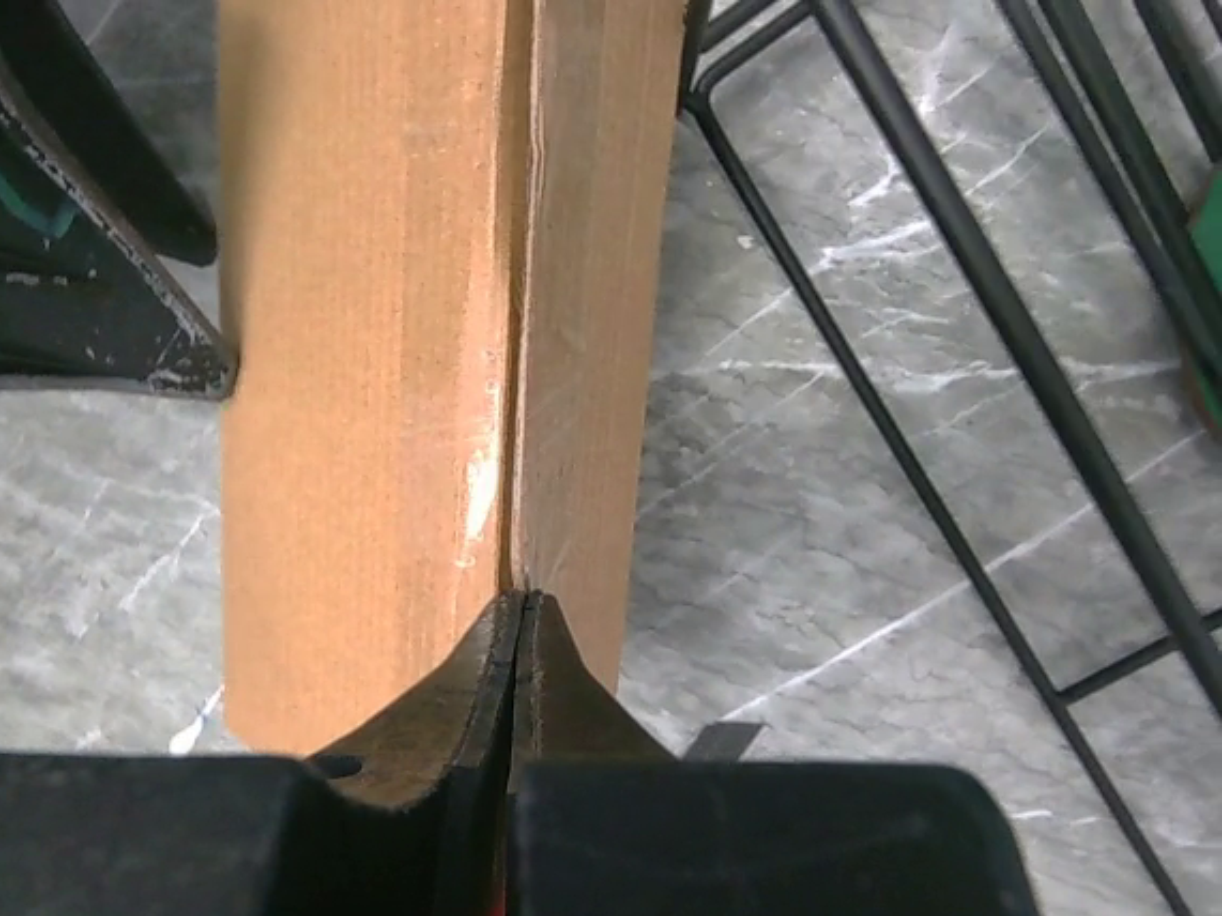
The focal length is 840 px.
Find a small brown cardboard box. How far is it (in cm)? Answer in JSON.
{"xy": [444, 165], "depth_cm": 14.6}
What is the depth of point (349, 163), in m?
0.164
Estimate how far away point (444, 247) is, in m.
0.148
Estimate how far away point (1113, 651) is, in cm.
26.0
